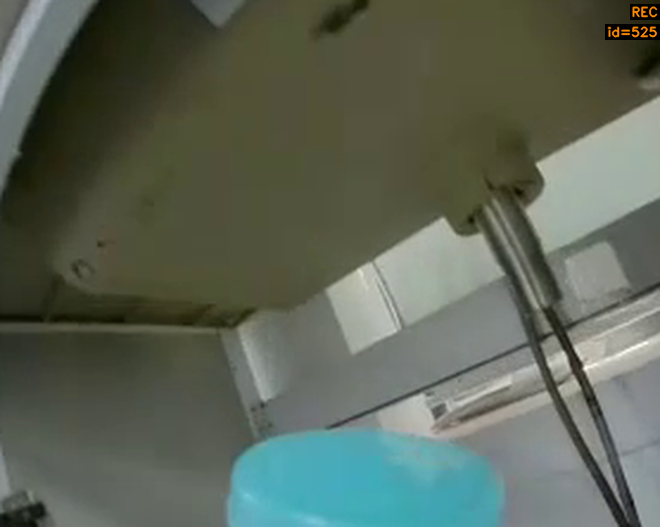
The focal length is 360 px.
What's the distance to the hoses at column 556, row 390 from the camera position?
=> 12.6 inches
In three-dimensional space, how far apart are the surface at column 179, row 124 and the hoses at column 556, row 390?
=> 15.4 inches
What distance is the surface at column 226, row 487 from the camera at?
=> 16.9 inches
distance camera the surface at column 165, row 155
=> 7.4 inches
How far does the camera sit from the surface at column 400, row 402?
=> 17.1 inches
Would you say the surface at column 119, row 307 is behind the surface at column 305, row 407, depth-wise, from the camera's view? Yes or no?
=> no
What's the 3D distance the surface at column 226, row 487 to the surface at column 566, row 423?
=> 17.7 inches
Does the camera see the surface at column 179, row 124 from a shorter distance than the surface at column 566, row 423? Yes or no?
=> yes
